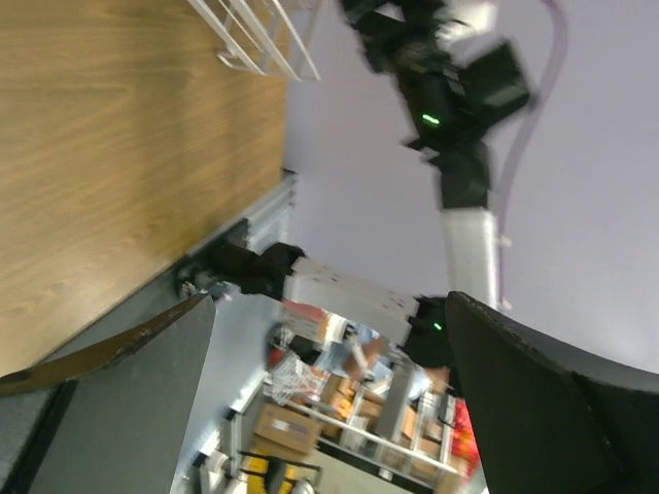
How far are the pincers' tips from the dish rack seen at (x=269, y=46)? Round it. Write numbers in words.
thirty-nine centimetres

